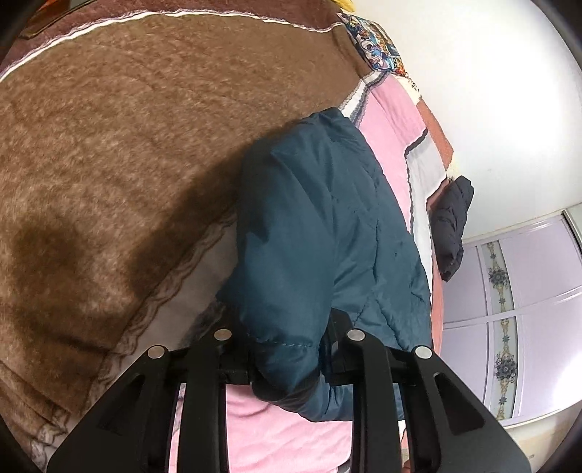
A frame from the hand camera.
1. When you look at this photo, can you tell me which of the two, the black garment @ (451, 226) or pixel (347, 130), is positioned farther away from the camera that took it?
the black garment @ (451, 226)
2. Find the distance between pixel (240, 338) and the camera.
~0.078 metres
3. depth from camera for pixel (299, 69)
~0.341 metres
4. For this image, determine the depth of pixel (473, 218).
~1.532 metres
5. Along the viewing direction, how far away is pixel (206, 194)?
~0.171 metres
